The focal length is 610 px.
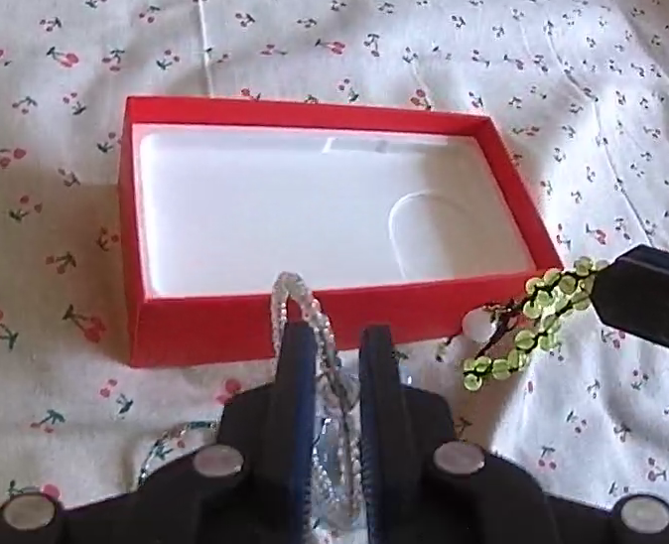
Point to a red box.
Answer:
(241, 327)

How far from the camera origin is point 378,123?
27.9 cm

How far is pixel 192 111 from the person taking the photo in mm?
242

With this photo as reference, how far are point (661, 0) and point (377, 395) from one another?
0.620 metres

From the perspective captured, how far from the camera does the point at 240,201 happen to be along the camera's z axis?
246 mm

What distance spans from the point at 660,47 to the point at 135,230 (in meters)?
0.535

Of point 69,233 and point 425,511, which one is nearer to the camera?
point 425,511

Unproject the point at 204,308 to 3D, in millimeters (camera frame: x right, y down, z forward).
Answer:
(-43, 12, 199)

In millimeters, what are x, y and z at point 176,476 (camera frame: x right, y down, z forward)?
(-22, 29, 80)

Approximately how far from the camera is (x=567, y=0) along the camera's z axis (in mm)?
491

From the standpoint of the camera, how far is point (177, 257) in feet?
0.733

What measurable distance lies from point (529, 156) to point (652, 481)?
0.679ft

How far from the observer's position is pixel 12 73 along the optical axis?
26.5 centimetres

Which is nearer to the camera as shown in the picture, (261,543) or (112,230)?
(261,543)

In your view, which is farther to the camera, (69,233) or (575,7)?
(575,7)

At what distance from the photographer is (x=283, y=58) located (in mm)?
332

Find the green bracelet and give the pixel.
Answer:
(534,320)

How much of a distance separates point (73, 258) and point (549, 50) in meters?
0.391

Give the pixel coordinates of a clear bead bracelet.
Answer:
[296, 295]

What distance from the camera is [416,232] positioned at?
0.271 meters
